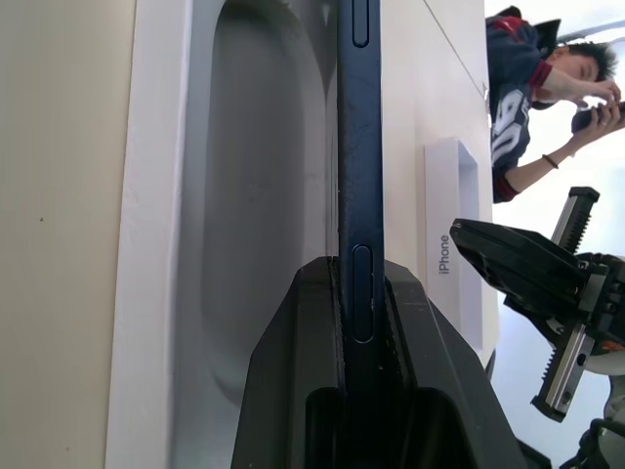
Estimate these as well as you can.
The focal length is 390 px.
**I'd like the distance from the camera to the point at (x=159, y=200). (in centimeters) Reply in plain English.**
By my estimate, the point at (x=159, y=200) is 9 centimetres from the camera.

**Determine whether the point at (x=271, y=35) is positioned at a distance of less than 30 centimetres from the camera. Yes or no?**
Yes

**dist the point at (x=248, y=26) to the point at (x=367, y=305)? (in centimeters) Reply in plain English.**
The distance of the point at (x=248, y=26) from the point at (x=367, y=305) is about 10 centimetres.

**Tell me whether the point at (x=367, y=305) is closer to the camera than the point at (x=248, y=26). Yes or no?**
Yes

